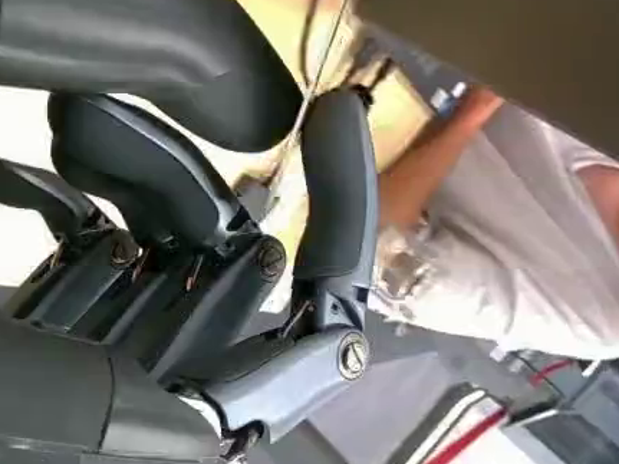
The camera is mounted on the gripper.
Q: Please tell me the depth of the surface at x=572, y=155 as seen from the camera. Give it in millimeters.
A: 669 mm.
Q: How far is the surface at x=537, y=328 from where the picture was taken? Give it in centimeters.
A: 63.0 cm.
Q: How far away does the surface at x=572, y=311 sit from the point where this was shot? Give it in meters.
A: 0.627 m.
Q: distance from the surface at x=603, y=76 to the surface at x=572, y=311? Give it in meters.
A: 0.365 m.
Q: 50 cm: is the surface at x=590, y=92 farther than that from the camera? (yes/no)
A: No.
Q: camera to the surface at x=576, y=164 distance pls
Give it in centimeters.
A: 66.9 cm.
